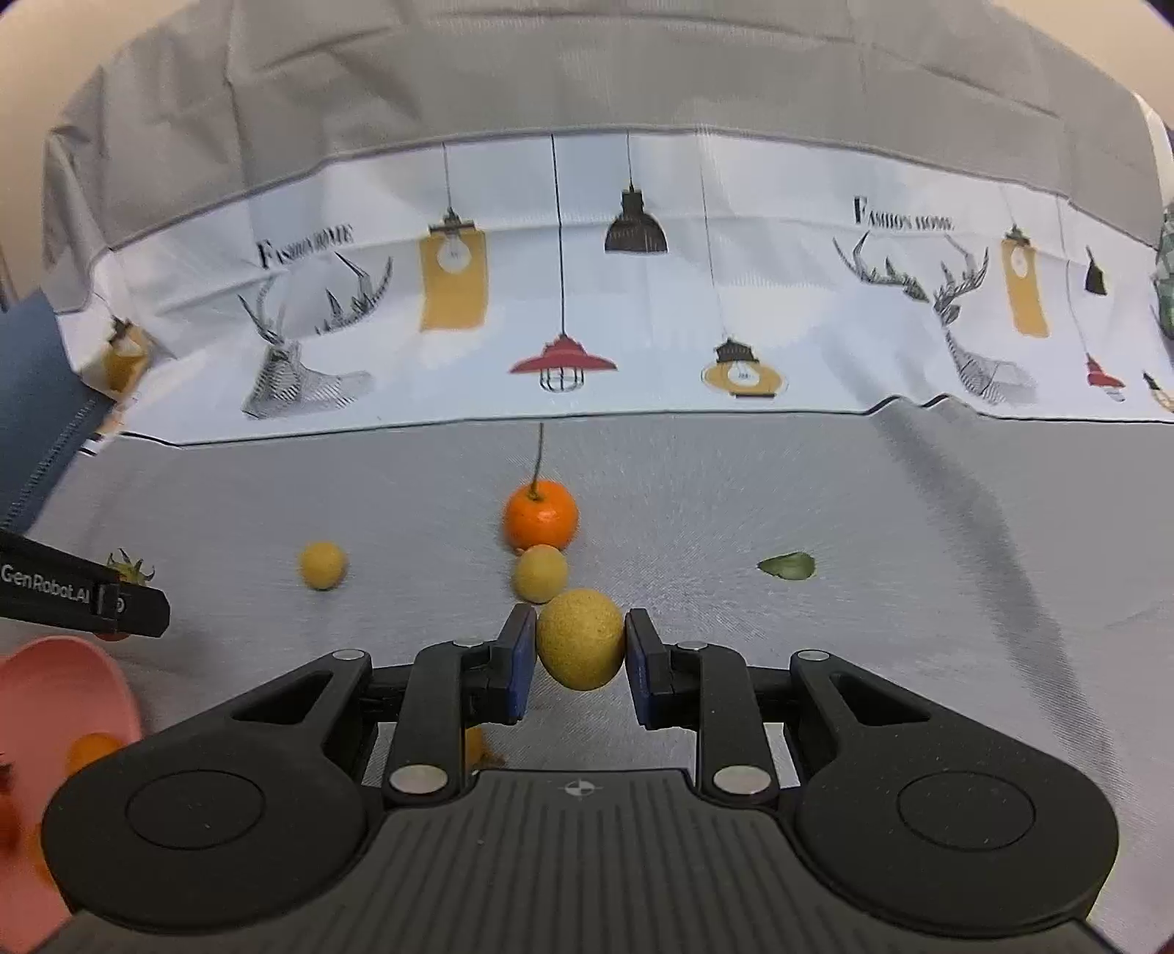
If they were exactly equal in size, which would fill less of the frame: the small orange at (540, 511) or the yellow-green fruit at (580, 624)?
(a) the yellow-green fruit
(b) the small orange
b
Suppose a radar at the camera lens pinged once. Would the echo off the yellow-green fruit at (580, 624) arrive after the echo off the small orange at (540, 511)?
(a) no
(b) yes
a
